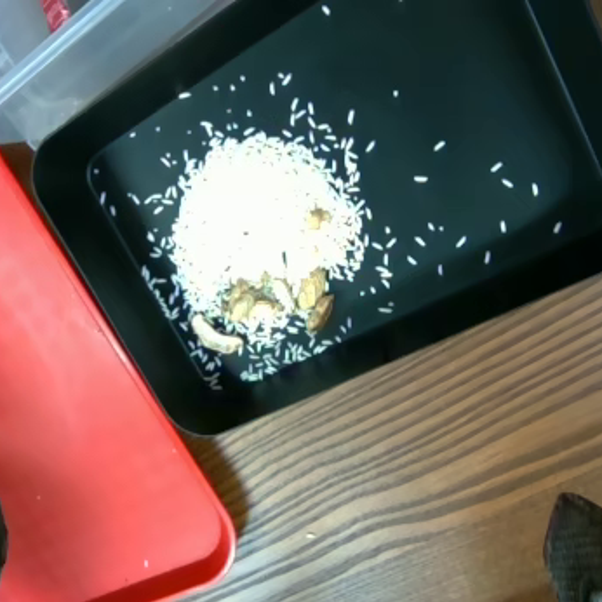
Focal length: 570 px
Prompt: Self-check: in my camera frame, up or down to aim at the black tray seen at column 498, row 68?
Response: up

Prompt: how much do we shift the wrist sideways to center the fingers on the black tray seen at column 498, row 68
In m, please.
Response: right: 0.106 meters

